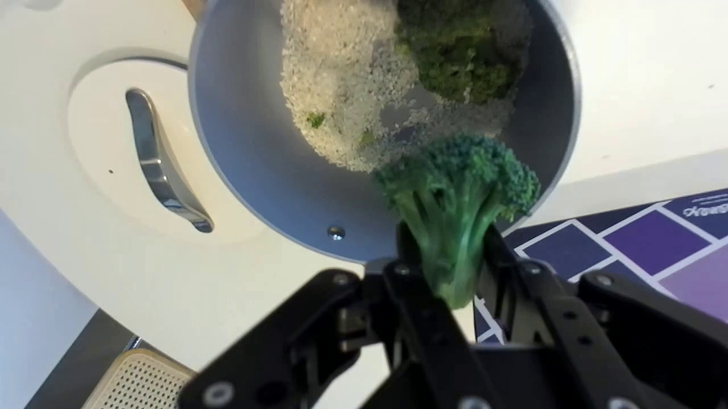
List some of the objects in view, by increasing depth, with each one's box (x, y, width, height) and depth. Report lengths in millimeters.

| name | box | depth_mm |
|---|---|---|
| gray cooking pot | [189, 0, 392, 261] | 273 |
| purple patterned mat | [475, 189, 253, 154] | 311 |
| white rice | [280, 0, 251, 172] | 315 |
| beige perforated basket | [82, 349, 111, 60] | 1066 |

